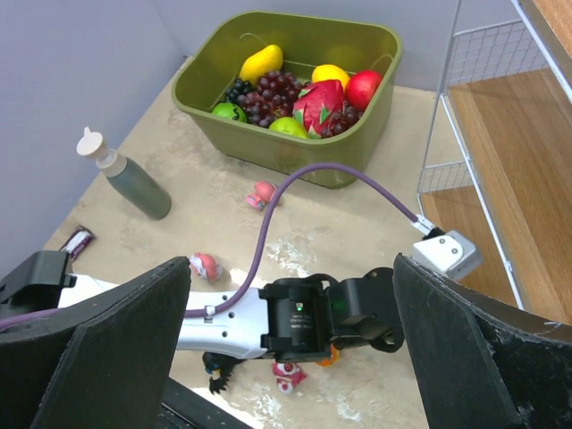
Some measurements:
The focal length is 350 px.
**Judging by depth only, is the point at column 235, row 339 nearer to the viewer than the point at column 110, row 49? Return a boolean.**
true

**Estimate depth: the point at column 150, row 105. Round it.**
around 94 cm

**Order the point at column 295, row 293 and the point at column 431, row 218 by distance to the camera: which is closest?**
the point at column 295, row 293

